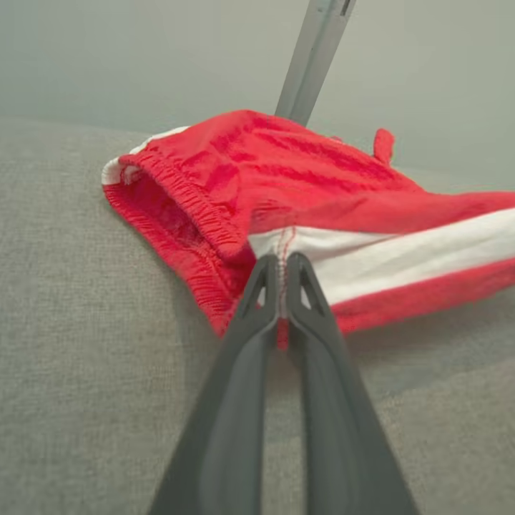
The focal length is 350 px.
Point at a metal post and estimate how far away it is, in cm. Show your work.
Position in the image: (314, 56)
Endpoints: (294, 49), (331, 63)
Span in the image = sqrt((331 - 294)^2 + (63 - 49)^2) = 40 px
Real span: about 7.0 cm
Depth = focal length * real span / span in the image = 350 * 7.0 / 40 = 61.2 cm
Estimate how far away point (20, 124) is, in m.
0.272
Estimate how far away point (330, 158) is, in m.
0.328
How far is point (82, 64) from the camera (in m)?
0.500
